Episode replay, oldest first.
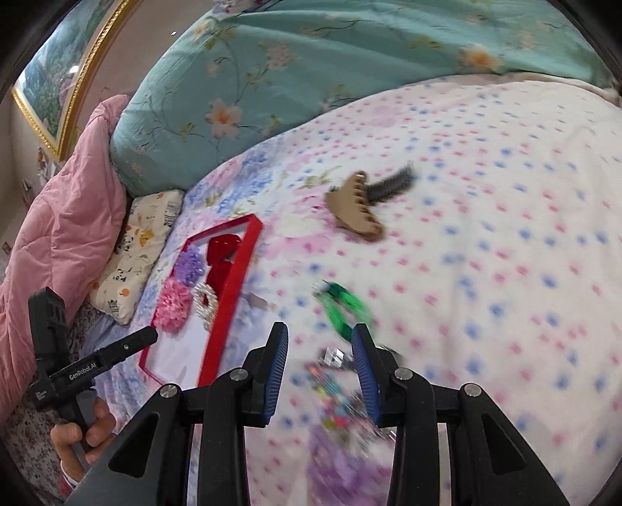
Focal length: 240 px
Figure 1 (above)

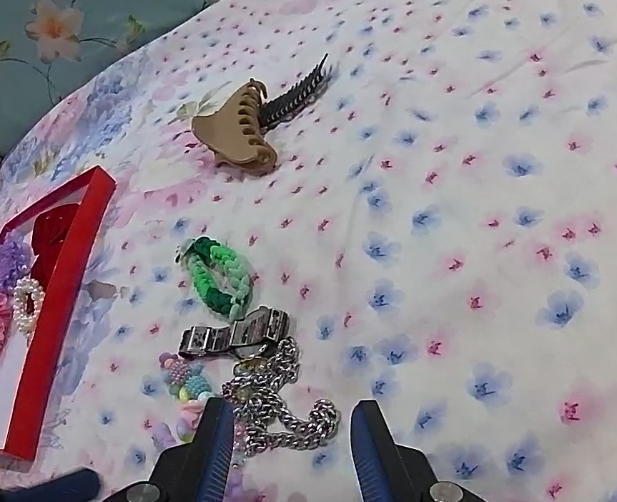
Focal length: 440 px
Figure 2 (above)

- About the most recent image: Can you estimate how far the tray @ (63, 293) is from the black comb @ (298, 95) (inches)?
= 10.2
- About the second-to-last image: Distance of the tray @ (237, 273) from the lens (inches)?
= 12.6
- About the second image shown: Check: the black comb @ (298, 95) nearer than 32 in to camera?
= Yes
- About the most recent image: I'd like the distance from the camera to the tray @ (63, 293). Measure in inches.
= 13.1
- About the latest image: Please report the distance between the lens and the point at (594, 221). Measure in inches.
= 5.9
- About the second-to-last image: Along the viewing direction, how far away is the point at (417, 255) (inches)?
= 8.4
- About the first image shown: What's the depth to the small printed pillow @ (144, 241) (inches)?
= 24.0
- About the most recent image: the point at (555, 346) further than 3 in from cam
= Yes
